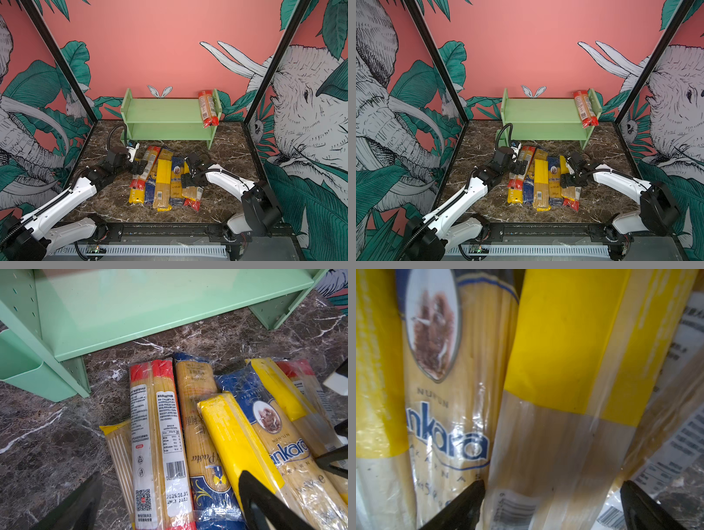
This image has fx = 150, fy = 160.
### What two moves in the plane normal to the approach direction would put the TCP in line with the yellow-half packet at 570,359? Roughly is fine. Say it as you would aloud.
Right by one centimetre, then up by seven centimetres

